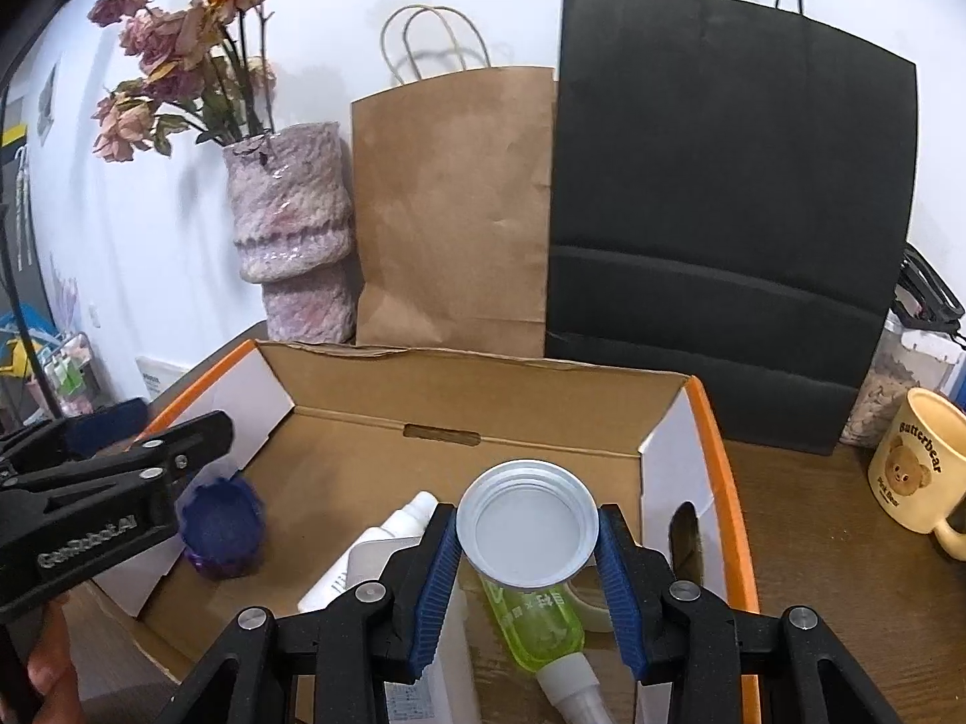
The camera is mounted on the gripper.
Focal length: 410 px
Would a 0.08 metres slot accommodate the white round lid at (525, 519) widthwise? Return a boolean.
True
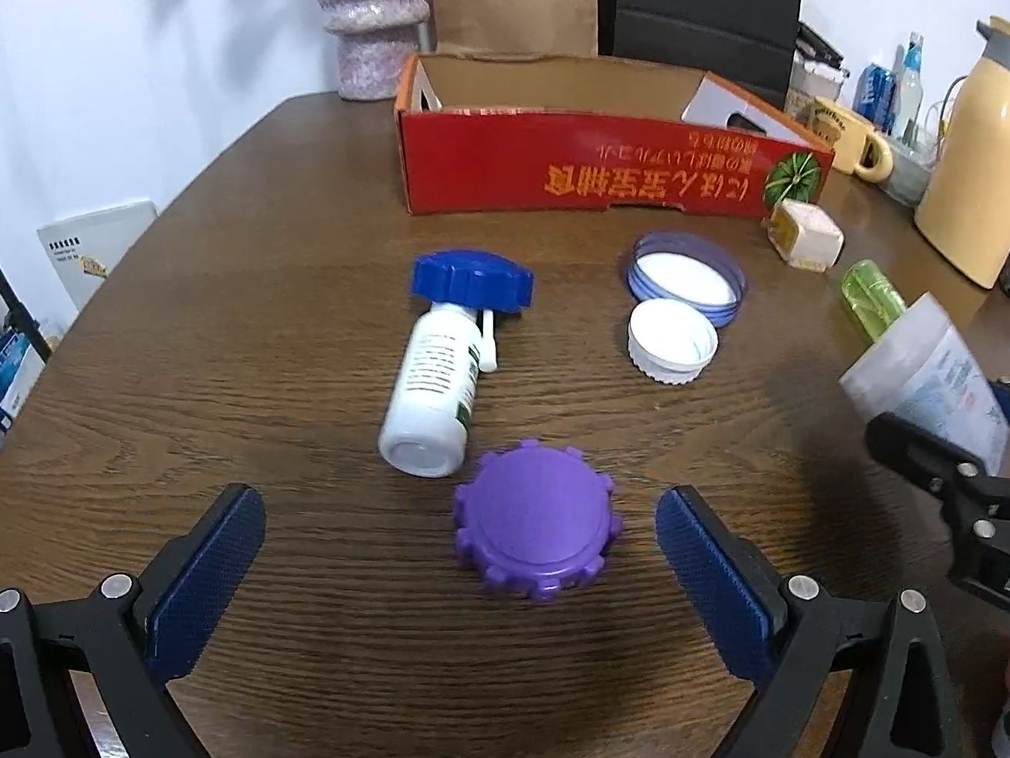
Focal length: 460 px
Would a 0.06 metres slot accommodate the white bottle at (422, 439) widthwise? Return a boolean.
True
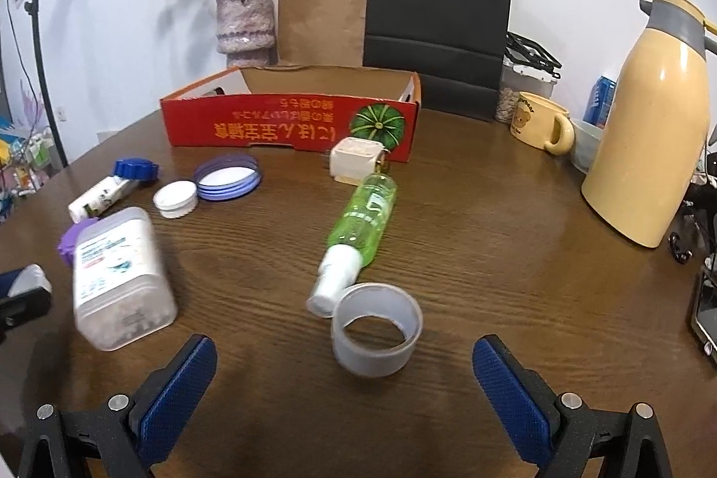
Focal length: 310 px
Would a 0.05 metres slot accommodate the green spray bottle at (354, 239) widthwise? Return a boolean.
True
